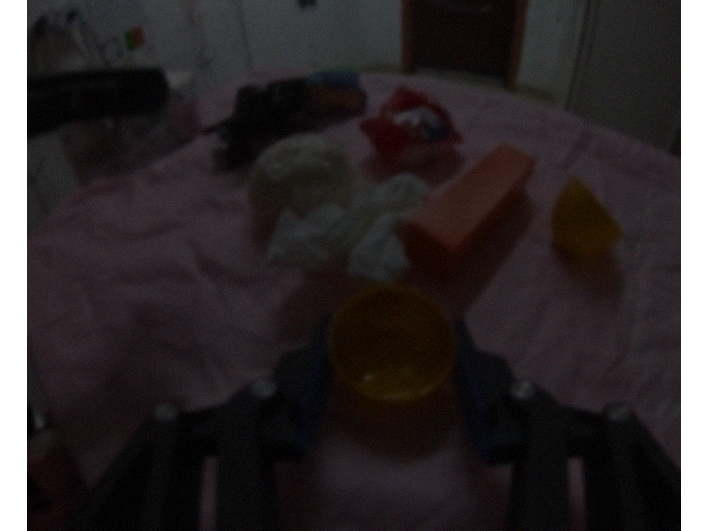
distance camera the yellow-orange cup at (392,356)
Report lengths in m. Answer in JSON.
{"answer_m": 0.112}

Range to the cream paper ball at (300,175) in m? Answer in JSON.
{"answer_m": 0.149}

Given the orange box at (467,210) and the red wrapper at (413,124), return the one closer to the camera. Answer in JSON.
{"answer": "orange box"}

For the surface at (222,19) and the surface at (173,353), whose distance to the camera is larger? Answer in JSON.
{"answer": "surface at (222,19)"}

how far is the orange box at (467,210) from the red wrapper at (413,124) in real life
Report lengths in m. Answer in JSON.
{"answer_m": 0.075}

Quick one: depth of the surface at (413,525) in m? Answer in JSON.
{"answer_m": 0.077}

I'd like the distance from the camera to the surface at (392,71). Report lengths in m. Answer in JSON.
{"answer_m": 2.305}

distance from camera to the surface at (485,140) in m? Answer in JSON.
{"answer_m": 0.213}

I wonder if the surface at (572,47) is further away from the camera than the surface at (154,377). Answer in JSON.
{"answer": true}

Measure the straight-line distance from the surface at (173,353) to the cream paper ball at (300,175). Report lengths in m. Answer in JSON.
{"answer_m": 0.100}

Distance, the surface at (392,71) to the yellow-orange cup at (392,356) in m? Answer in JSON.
{"answer_m": 2.707}

